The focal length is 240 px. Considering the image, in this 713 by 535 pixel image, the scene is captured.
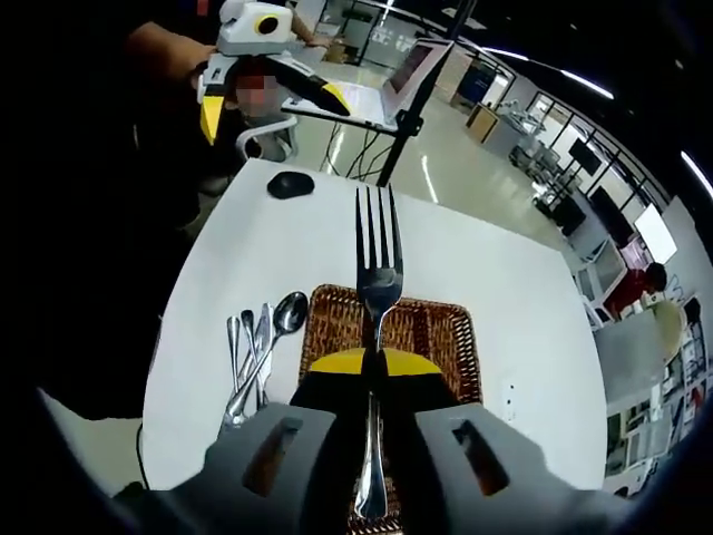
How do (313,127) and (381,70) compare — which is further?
(381,70)

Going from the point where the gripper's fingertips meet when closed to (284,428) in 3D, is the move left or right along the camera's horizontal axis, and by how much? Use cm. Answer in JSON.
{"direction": "left", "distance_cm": 3.6}

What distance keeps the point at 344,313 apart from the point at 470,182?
10.074 ft

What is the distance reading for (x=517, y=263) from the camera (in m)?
0.601

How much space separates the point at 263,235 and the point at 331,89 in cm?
27.0

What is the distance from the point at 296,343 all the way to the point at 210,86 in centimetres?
32.6

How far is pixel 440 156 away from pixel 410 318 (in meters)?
3.181

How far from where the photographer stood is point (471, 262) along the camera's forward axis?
0.527m

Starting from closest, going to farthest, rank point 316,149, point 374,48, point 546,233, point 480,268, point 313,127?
point 480,268
point 316,149
point 313,127
point 546,233
point 374,48

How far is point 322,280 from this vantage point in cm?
37.6

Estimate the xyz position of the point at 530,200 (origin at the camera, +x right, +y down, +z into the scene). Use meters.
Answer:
(2.914, -0.882, 3.478)

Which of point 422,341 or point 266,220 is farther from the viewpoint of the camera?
point 266,220

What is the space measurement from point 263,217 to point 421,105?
0.527 meters

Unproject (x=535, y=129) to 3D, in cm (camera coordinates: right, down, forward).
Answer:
(378.3, -271.5, 388.5)

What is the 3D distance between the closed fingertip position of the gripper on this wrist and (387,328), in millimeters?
233

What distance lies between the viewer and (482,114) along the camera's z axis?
4.096 m

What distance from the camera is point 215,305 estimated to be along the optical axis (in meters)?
0.285

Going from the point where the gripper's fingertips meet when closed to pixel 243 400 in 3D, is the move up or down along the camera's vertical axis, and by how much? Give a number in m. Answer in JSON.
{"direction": "down", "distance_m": 0.137}

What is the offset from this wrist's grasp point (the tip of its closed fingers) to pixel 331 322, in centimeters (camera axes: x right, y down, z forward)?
(-6.6, 5.2, 20.2)

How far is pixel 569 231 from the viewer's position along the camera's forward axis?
3.032m

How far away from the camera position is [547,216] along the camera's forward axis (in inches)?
132.77

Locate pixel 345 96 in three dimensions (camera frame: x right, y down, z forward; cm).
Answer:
(-6.3, -41.7, 54.8)

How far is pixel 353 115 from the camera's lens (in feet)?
1.524

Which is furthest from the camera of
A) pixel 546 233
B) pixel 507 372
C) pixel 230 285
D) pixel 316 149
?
pixel 546 233

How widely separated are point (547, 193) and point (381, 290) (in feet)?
17.372

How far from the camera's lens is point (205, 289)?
0.292 meters

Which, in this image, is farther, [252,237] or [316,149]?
[316,149]
